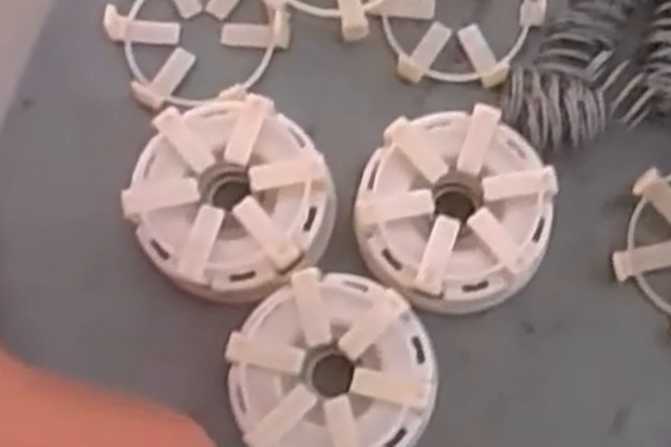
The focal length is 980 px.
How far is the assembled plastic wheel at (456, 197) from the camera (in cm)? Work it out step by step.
Edge pixels: (456, 112), (456, 315)
True size ~ 6.9 cm
Size in the image = 315 - 112 = 203 px
Depth = focal length * true size / size in the image = 980 * 6.9 / 203 = 33.3 cm
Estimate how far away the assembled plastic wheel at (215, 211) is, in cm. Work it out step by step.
Edge pixels: (121, 198), (336, 198)
True size ~ 7.3 cm
Size in the image = 336 - 121 = 215 px
Depth = focal length * true size / size in the image = 980 * 7.3 / 215 = 33.3 cm
